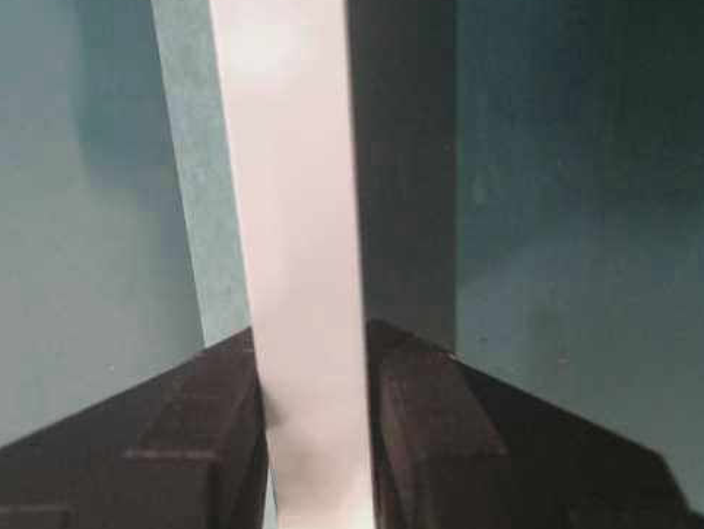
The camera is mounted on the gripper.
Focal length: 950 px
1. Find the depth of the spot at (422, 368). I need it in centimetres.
12.2
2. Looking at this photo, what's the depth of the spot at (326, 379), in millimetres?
119
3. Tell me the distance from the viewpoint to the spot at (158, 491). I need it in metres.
0.084
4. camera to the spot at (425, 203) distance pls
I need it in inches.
6.7
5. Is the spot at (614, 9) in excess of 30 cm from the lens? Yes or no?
no
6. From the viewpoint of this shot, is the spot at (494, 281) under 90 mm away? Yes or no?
no
